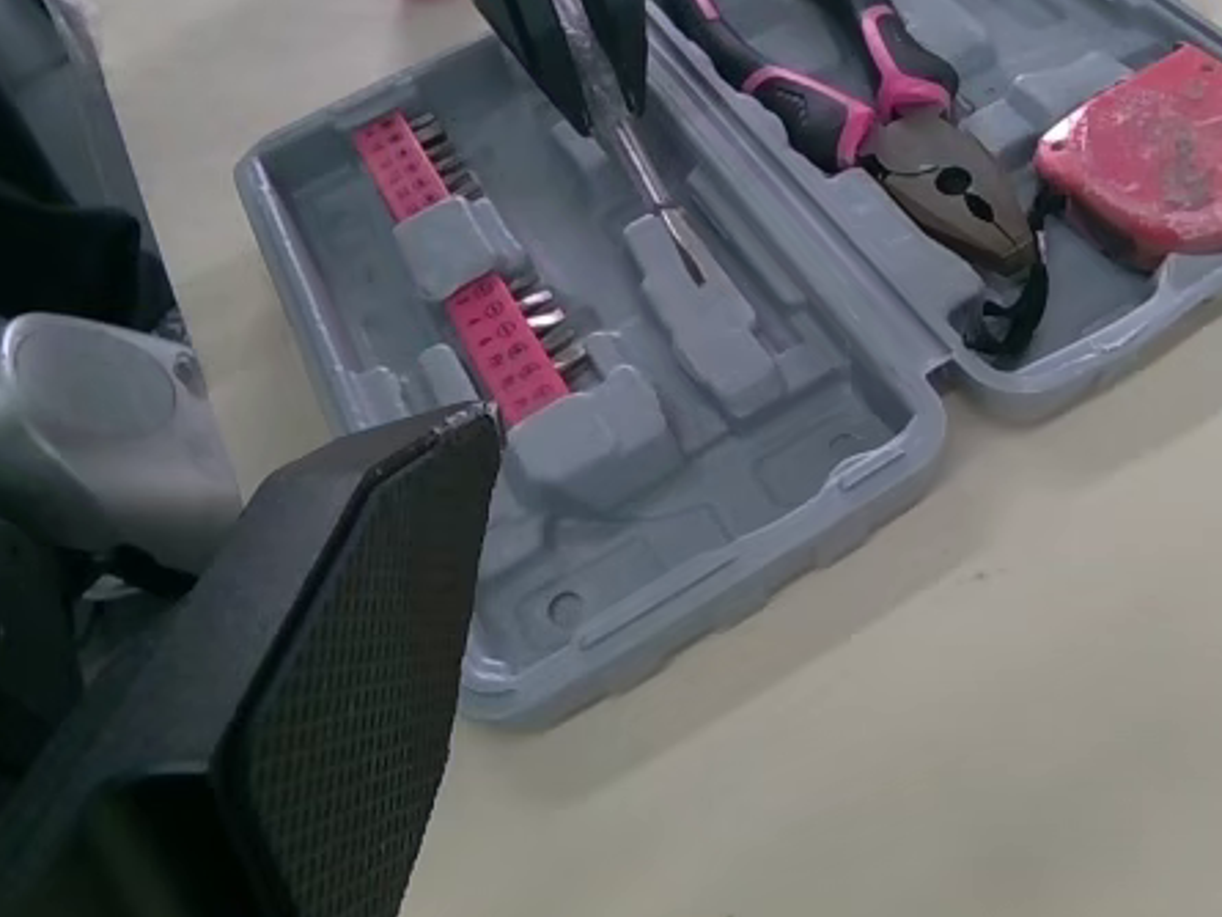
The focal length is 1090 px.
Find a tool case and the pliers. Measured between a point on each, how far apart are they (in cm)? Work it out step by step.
Tool case: at (753, 421), depth ≈ 24.7 cm
Pliers: at (902, 135), depth ≈ 28.6 cm
Difference across the image ≈ 8.2 cm
Depth difference = 28.6 - 24.7 = 3.9 cm
Total distance = √(difference across the image² + depth difference²) = √(8.2² + 3.9²) = 9.1 cm
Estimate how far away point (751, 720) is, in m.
0.218
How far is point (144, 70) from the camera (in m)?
0.383
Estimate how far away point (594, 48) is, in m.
0.273
